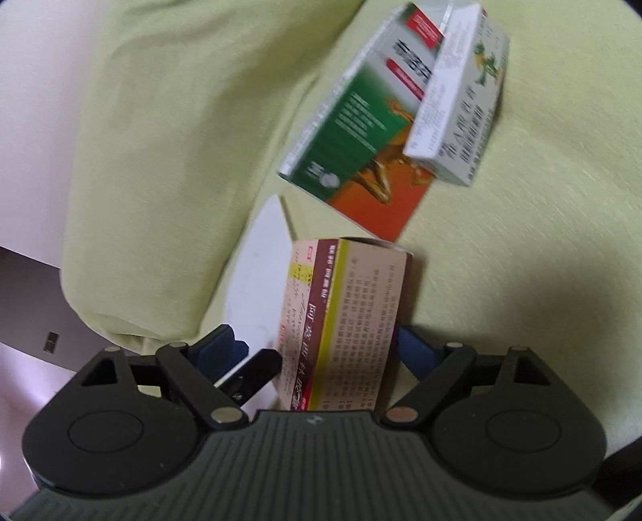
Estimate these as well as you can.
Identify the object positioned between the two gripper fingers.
It is a small printed cardboard box with a yellow stripe and a dark red stripe.
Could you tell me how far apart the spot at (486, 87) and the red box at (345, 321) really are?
About 14.2 cm
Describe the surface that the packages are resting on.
Pale yellow-green fabric
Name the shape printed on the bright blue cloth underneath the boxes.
The cloth underneath the boxes is plain pale yellow-green, not bright blue, and no printed shape is visible on it.
